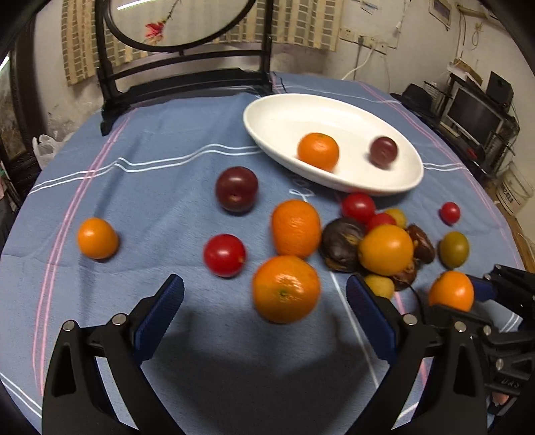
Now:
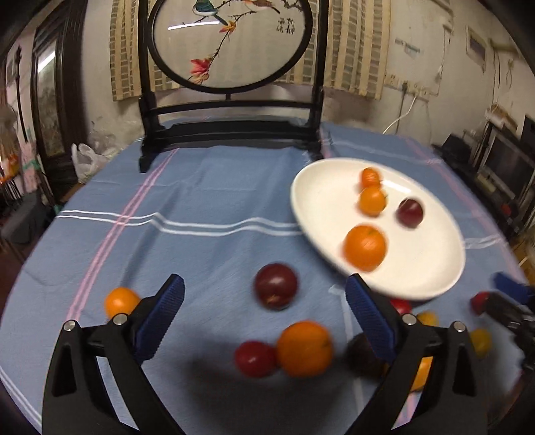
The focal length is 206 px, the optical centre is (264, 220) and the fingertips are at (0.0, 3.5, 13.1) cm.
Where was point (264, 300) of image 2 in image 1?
[227, 199]
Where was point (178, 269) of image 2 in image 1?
[144, 196]
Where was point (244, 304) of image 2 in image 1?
[209, 211]
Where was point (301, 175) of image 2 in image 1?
[253, 105]
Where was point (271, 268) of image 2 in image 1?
[231, 170]
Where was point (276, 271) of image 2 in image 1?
[236, 172]
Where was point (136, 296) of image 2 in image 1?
[106, 222]
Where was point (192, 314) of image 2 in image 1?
[161, 229]
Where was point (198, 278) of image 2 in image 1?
[164, 198]
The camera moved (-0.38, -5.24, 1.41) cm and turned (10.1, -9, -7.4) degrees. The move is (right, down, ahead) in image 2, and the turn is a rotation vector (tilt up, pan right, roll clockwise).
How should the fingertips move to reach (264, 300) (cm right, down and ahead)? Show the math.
Same point in image 1: (227, 199)
Lens distortion: small
With the camera's turn undone = (227, 199) rotated by (-10.1, 9, 7.4) degrees = (260, 233)
Shift in y = 233 - 300 = -67 px
Pixels from centre = 233 - 220 = 13 px
Depth = (focal length · move down - pixels from centre · move ahead) / shift = (206 · (-5.24) - 13 · 1.41) / (-67) = (-1079.44 - 18.33) / (-67) = -1097.77 / (-67) = 16.4 cm
Right of the camera ≈ 0.0 cm
Down from the camera ≈ 6.8 cm
From the fingertips = (right, down, depth) - fingertips = (0.0, 6.8, 16.4) - (0.0, 3.5, 13.1) = (0.0, 3.3, 3.3) cm
If I closed now, would that point be between the fingertips? no
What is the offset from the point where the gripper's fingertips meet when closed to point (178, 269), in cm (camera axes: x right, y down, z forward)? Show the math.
Same point in image 1: (144, 196)
Lens distortion: too large to triangulate
Estimated depth ≈ 18.9 cm
Right of the camera ≈ -8.6 cm
Down from the camera ≈ 4.9 cm
From the fingertips = (right, down, depth) - fingertips = (-8.6, 4.9, 18.9) - (0.0, 3.5, 13.1) = (-8.6, 1.4, 5.8) cm
If I closed now, would that point be between the fingertips? no
